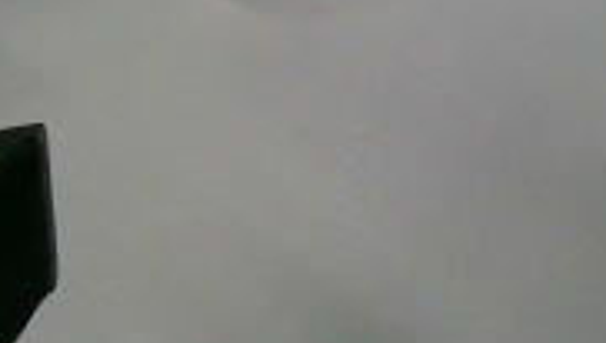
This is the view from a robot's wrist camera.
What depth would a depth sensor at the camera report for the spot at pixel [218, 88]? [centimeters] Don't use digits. Twenty-five centimetres.
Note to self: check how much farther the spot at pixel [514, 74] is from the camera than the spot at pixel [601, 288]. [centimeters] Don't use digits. Four centimetres.
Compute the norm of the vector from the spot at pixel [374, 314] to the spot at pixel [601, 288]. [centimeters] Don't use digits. Five centimetres.
